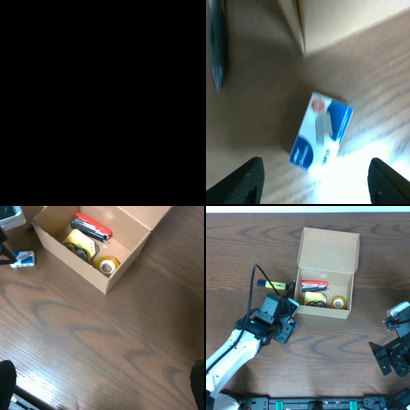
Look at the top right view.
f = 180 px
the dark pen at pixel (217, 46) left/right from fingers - left by 3 in
